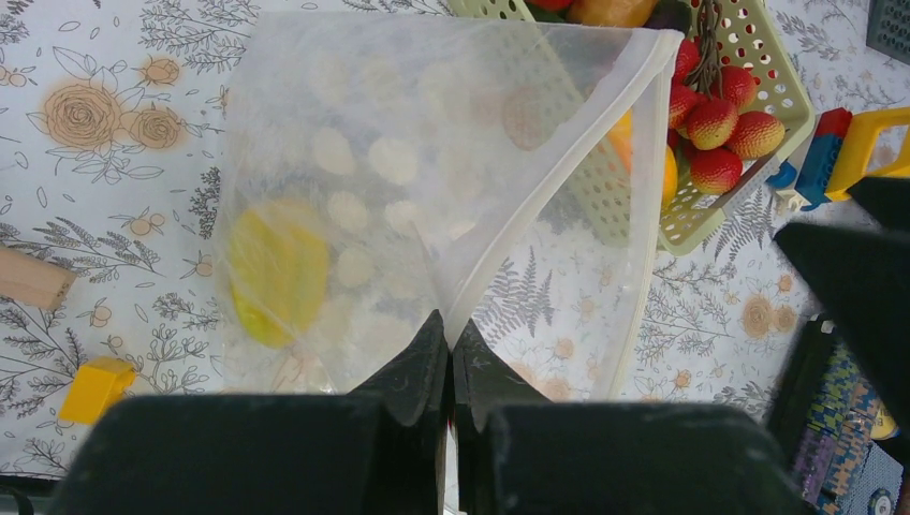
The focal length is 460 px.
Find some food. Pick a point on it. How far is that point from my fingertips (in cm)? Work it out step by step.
Where the fingertips would meet: at (450, 320), depth ≈ 14.9 cm
Food: at (757, 138), depth ≈ 35.6 cm
Ahead = object depth - fingertip depth = 35.6 - 14.9 = 20.7 cm
Right of the fingertips ≈ 23.6 cm
Down from the fingertips ≈ -11.5 cm
Distance = sqrt(ahead^2 + right^2 + down^2) = sqrt(20.7^2 + 23.6^2 + (-11.5)^2) = 33.4 cm
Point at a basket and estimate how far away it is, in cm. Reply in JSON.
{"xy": [696, 211], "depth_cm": 37.5}
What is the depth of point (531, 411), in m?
0.03
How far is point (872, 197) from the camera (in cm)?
21.8
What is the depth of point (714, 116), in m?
0.35
